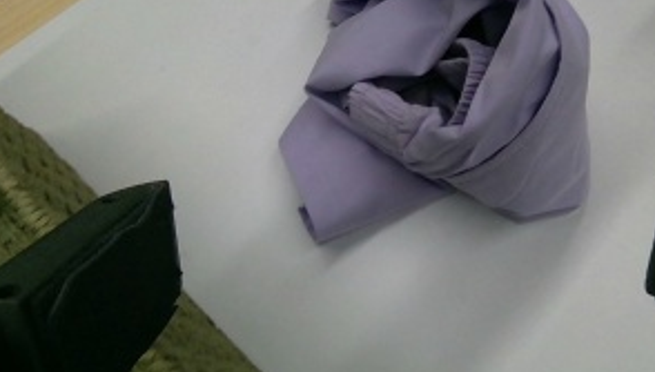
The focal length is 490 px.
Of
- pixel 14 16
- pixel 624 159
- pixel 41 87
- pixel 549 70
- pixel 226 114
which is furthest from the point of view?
pixel 14 16

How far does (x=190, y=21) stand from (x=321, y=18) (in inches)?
3.71

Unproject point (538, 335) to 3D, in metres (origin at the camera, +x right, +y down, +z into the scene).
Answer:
(0.100, 0.071, 0.219)

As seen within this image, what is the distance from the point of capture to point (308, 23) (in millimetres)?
336

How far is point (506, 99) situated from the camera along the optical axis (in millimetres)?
161

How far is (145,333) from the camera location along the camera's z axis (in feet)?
0.272

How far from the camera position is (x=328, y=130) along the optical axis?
259 mm

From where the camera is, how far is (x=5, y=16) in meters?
0.401

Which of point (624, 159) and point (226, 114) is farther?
point (226, 114)

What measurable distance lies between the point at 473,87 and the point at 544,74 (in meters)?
0.029

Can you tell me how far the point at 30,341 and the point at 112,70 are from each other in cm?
31.8

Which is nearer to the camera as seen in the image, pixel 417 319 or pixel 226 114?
pixel 417 319

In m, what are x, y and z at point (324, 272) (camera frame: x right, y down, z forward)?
(-0.001, 0.045, 0.252)

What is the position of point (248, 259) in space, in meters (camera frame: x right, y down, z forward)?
(-0.041, 0.039, 0.262)

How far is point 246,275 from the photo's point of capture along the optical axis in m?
0.258

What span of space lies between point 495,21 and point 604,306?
0.144 meters

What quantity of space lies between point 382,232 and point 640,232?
5.25 inches

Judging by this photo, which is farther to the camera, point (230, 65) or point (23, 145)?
point (230, 65)

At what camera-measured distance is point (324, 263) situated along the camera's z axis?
0.833 feet

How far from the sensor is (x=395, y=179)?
9.79 inches

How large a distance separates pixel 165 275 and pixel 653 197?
0.827 ft

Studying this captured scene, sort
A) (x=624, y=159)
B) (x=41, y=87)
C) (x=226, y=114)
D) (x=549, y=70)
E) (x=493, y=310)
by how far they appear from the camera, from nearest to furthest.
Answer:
(x=549, y=70) → (x=493, y=310) → (x=624, y=159) → (x=226, y=114) → (x=41, y=87)

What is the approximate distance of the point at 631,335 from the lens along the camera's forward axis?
0.694 ft
